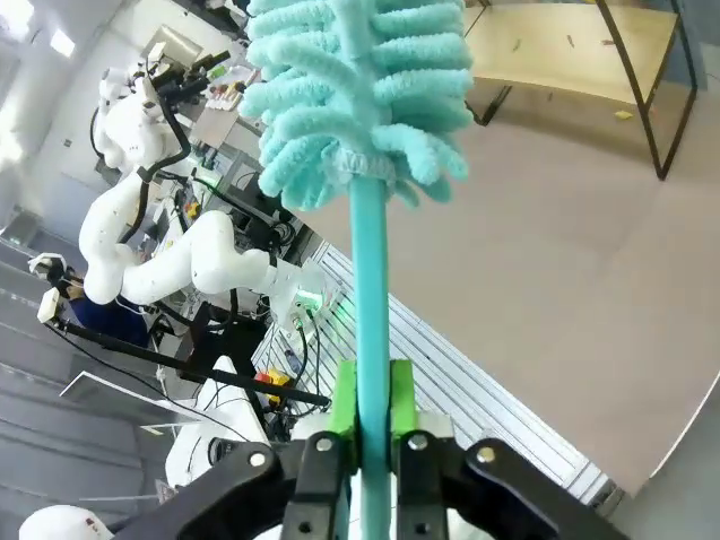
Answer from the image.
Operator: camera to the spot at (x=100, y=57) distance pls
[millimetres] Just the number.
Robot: 4610
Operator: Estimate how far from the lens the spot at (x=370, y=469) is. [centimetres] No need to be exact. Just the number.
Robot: 12
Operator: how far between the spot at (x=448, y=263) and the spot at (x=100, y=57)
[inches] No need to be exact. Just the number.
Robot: 253
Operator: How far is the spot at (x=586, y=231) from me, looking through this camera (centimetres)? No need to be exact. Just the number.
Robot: 55
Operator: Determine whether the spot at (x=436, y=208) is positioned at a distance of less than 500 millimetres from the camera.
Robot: No.
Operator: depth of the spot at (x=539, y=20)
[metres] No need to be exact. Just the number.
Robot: 0.54
